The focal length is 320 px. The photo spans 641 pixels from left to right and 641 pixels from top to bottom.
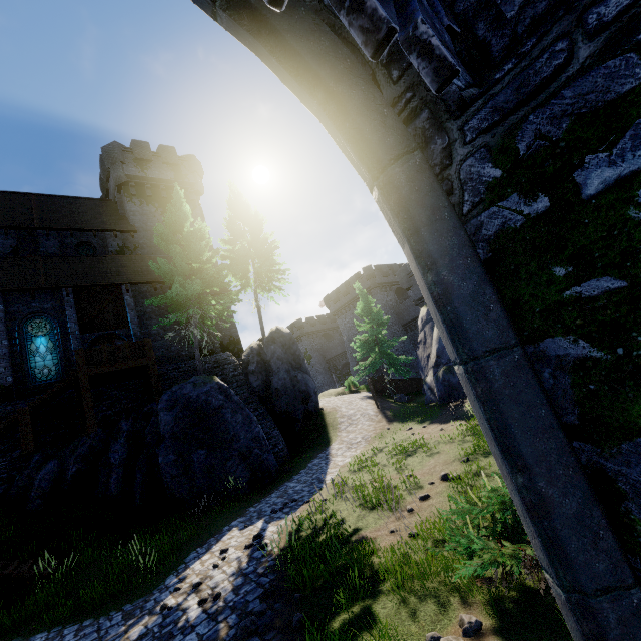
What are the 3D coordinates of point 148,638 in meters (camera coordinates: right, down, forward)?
(-3.33, 6.16, 6.21)

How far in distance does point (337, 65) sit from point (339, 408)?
78.9ft

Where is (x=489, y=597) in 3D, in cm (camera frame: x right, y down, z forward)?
(227, 372, 430)

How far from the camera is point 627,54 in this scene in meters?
1.47

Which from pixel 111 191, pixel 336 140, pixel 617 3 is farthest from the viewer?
pixel 111 191

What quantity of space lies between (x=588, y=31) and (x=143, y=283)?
77.8ft

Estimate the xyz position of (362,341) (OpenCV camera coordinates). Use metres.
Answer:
(3.80, 1.87, 29.27)

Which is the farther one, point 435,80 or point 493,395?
point 493,395

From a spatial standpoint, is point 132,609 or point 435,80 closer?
point 435,80

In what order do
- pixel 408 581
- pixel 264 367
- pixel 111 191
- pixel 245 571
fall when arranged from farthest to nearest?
pixel 111 191
pixel 264 367
pixel 245 571
pixel 408 581

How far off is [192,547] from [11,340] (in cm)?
1506

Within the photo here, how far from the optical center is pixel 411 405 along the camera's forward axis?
24312 mm

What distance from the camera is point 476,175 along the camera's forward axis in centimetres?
206

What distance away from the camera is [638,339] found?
5.24 feet

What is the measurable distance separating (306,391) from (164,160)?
23.9 m

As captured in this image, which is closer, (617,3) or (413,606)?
(617,3)

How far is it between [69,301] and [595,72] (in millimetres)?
23238

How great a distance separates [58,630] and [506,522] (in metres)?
10.3

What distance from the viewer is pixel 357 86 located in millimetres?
2225

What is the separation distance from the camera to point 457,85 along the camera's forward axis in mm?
2006

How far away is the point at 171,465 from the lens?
15758 millimetres

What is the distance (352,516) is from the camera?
8.53 meters

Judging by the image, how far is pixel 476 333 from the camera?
6.62ft
